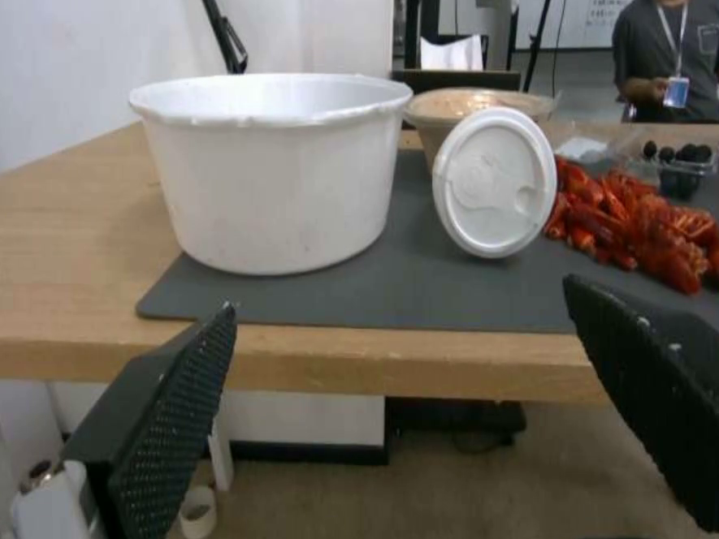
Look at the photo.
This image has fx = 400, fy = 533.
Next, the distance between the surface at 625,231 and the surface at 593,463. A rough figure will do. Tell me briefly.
~105 cm
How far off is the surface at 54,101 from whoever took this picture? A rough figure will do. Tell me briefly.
Depth: 87 cm.
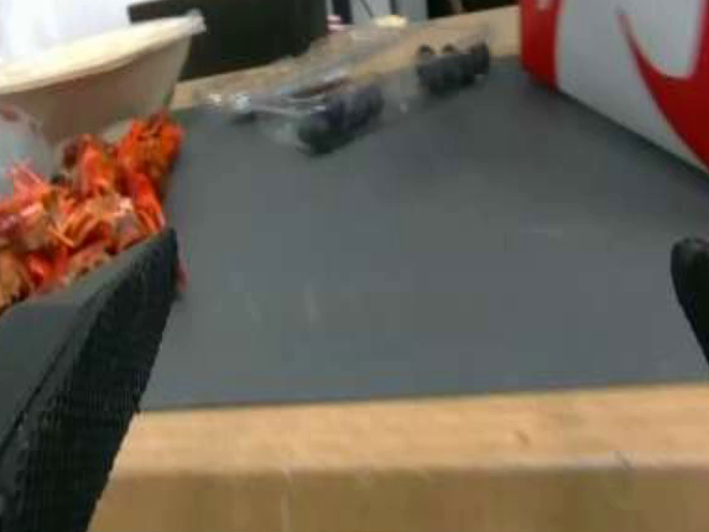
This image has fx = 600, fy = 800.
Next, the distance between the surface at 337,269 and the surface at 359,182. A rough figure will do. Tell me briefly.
~9 cm
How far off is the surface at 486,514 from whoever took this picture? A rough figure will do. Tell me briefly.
Depth: 18 cm.
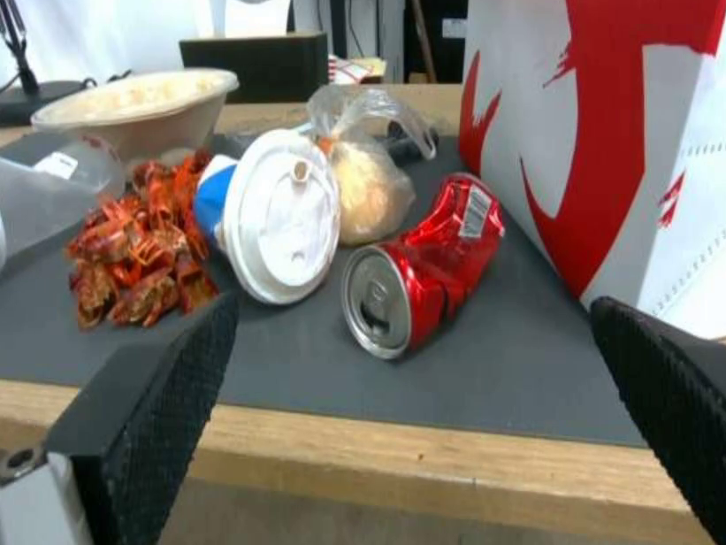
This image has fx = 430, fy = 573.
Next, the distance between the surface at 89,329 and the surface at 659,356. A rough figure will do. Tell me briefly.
~34 cm
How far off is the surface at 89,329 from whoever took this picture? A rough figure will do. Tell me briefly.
Depth: 31 cm.
